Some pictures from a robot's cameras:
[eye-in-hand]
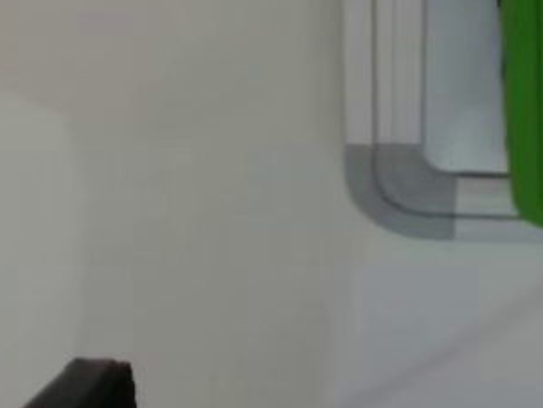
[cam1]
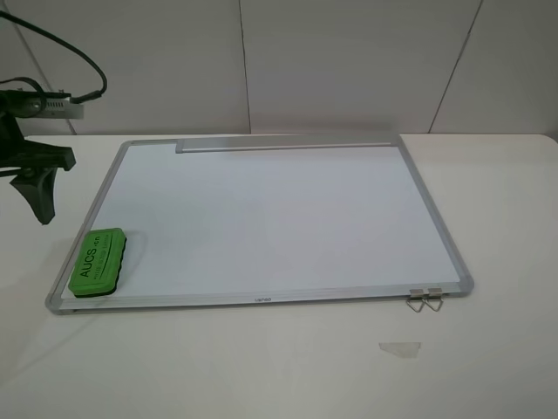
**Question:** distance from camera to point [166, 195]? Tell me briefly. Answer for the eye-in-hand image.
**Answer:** Somewhere near 26.7 cm.

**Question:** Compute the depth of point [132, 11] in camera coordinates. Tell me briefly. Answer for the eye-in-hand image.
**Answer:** Its depth is about 23.8 cm.

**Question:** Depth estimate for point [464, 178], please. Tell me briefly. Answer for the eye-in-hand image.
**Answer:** 24.8 cm.

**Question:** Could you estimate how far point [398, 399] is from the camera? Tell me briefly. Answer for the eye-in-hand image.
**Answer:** It's roughly 29.6 cm from the lens.

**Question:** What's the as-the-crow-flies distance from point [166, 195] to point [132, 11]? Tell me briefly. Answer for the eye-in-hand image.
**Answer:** 4.9 cm

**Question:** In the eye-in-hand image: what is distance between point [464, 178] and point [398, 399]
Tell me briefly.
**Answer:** About 7.6 cm, straight-line.

